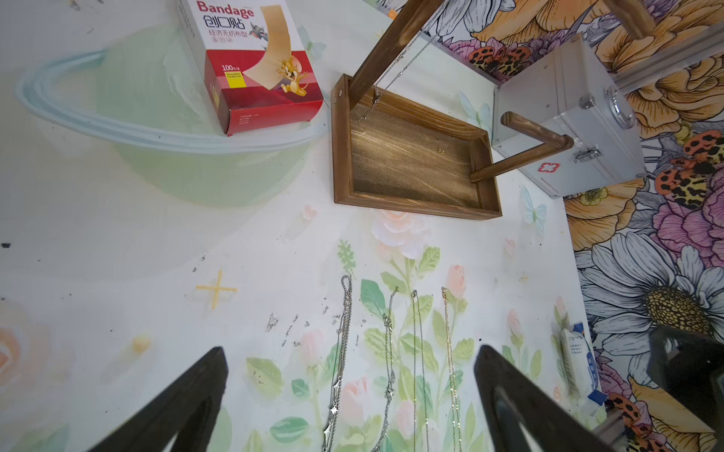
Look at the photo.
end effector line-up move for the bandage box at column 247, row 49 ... 4.1 inches to the left, 4.5 inches up
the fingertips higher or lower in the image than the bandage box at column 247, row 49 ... lower
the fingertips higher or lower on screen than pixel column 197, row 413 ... higher
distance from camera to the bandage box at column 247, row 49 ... 9.9 inches
